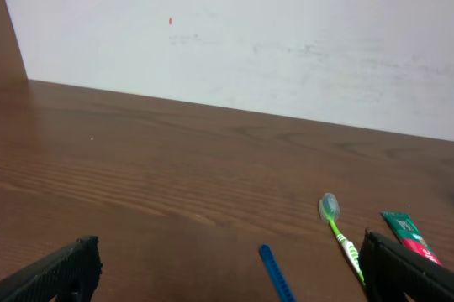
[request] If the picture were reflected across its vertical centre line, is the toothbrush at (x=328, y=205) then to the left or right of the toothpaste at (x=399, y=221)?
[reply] right
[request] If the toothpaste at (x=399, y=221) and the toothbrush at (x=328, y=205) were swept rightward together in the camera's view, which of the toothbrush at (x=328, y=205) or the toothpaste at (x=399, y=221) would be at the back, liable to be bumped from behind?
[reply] the toothbrush
